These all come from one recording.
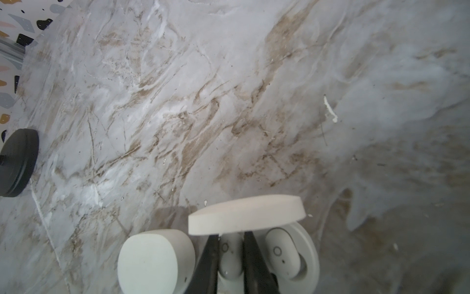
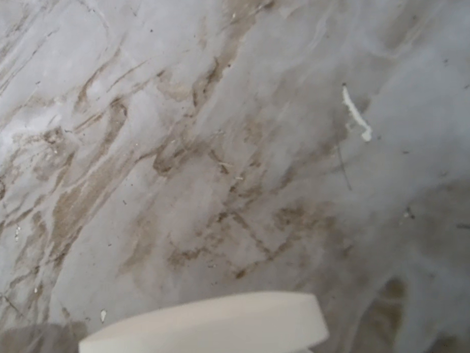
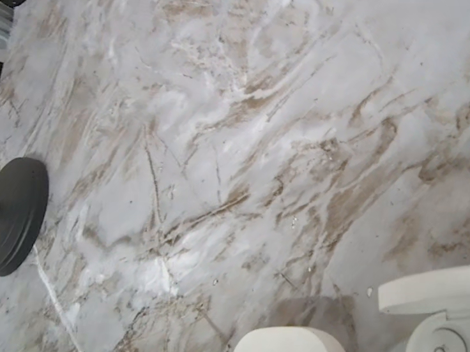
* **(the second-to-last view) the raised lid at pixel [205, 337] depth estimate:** 0.066 m
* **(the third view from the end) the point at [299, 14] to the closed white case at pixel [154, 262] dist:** 0.204 m
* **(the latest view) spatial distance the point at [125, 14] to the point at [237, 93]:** 0.207 m
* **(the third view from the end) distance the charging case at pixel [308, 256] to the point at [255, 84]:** 0.114 m
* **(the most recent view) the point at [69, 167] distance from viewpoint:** 0.439 m
